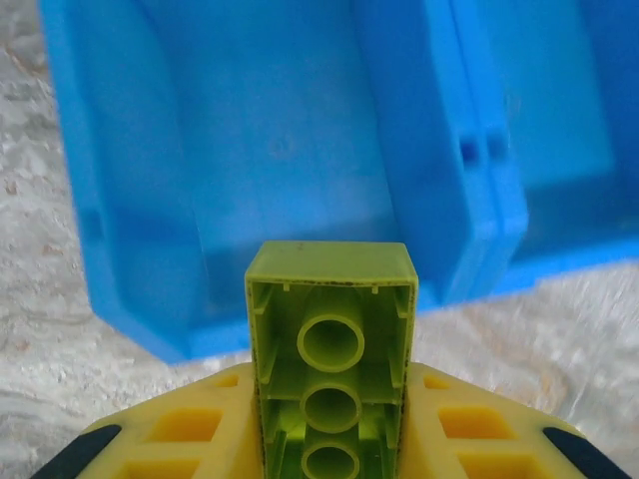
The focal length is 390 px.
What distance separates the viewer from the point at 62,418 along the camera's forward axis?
0.801 feet

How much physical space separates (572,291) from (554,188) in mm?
70

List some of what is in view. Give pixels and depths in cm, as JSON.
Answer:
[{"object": "lime green lego", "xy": [331, 349], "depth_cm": 8.0}]

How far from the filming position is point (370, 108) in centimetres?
25.5

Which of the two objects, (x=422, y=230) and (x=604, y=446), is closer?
(x=422, y=230)

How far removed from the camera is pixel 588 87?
25.9 centimetres

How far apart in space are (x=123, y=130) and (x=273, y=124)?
0.343 feet

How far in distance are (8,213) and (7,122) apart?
5.9 cm

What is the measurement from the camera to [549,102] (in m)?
0.26

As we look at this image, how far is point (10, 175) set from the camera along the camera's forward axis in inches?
9.83

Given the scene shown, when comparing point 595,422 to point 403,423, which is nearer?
point 403,423

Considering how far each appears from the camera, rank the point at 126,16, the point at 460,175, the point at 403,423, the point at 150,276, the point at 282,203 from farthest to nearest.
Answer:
the point at 282,203, the point at 126,16, the point at 150,276, the point at 460,175, the point at 403,423

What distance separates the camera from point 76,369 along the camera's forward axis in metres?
0.25

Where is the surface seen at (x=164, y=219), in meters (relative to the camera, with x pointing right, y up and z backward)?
(-0.080, 0.010, -0.194)

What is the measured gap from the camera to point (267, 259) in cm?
7.8

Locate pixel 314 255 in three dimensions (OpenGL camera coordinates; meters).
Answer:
(-0.002, -0.003, -0.080)

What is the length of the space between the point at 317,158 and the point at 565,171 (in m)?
0.17

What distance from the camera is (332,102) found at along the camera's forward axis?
0.834 ft
